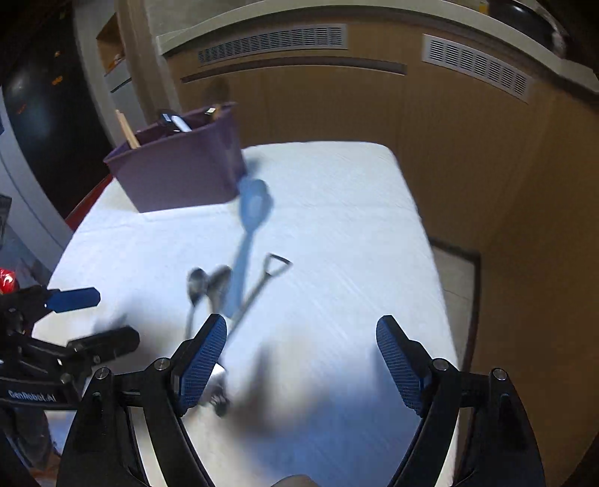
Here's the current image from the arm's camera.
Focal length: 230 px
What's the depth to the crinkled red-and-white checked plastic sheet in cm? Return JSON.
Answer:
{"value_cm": null}
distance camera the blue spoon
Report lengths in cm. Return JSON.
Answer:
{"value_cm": 23.6}
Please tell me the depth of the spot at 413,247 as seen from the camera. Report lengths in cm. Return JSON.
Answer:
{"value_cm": 20.9}
